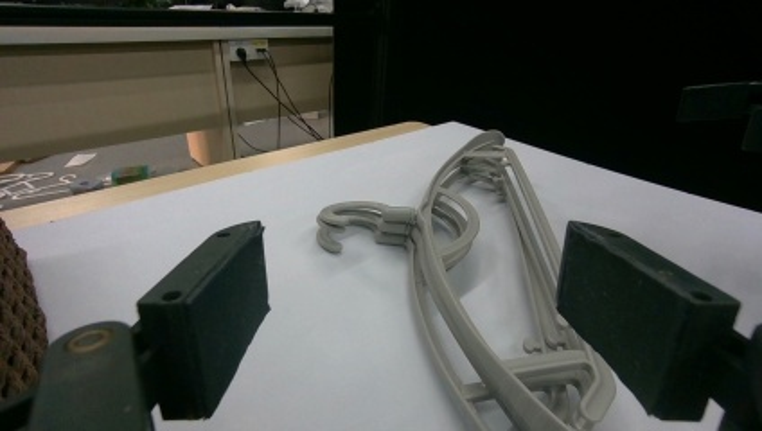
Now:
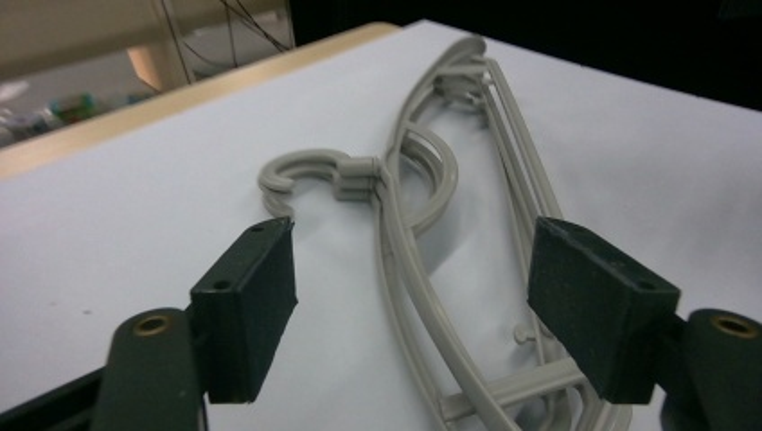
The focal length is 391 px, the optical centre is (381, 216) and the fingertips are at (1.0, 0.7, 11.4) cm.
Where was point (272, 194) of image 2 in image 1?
[328, 229]
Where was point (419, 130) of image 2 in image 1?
[449, 193]
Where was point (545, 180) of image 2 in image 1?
[554, 243]
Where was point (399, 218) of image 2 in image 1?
[432, 249]
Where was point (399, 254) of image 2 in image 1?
[431, 279]
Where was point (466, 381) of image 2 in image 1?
[487, 362]
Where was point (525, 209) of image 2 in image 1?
[536, 262]
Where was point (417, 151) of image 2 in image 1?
[446, 212]
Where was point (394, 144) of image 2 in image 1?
[428, 200]
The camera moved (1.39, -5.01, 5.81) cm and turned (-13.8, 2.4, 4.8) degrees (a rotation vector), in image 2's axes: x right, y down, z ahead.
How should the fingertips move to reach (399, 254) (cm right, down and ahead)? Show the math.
In image 1: (431, 279)
Lens distortion: small
With the camera's turn undone = (431, 279) rotated by (13.8, -2.4, -4.8) degrees = (415, 181)
Parallax in y = 181 - 254 = -73 px
Pixels from centre = 181 - 216 = -35 px
Depth = (focal length * move down - pixels from centre * move ahead) / parallax = (391 * (-5.01) - (-35) * 5.81) / (-73) = (-1958.91 - (-203.35)) / (-73) = -1755.56 / (-73) = 24.0 cm
Right of the camera = (x - centre x) * depth / focal length = (399 - 381) * 24.0 / 391 = 1.1 cm
Down from the camera = (y - centre y) * depth / focal length = (254 - 216) * 24.0 / 391 = 2.3 cm
From the fingertips = (right, down, depth) - fingertips = (1.1, 2.3, 24.0) - (1.0, 0.7, 11.4) = (0.1, 1.6, 12.6) cm
Would the fingertips close on that exact spot? no
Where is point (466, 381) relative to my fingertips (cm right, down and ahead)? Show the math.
In image 1: (487, 362)
Lens distortion: small
With the camera's turn undone = (487, 362) rotated by (13.8, -2.4, -4.8) degrees = (472, 253)
Parallax in y = 253 - 381 = -128 px
Pixels from centre = 253 - 216 = 37 px
Depth = (focal length * move down - pixels from centre * move ahead) / parallax = (391 * (-5.01) - 37 * 5.81) / (-128) = (-1958.91 - 214.97) / (-128) = -2173.88 / (-128) = 17.0 cm
Right of the camera = (x - centre x) * depth / focal length = (466 - 381) * 17.0 / 391 = 3.7 cm
Down from the camera = (y - centre y) * depth / focal length = (381 - 216) * 17.0 / 391 = 7.2 cm
From the fingertips = (right, down, depth) - fingertips = (3.7, 7.2, 17.0) - (1.0, 0.7, 11.4) = (2.7, 6.5, 5.6) cm
Would the fingertips close on that exact spot? no
